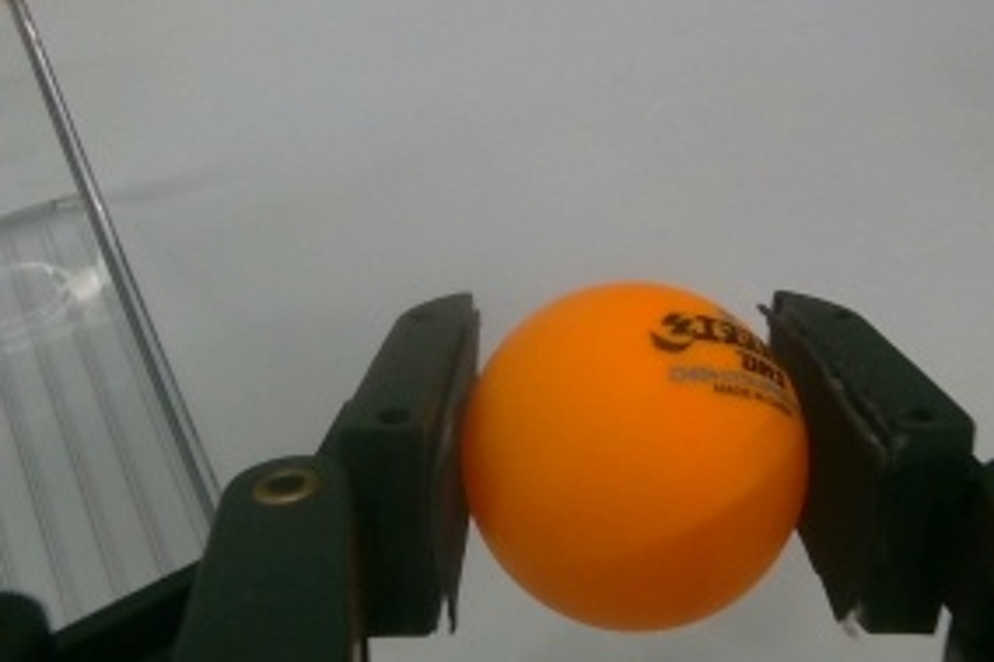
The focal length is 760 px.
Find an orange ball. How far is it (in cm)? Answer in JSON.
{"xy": [635, 436], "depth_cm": 6.8}
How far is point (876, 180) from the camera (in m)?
0.308
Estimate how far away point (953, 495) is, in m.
0.068
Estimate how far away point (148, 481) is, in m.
0.192
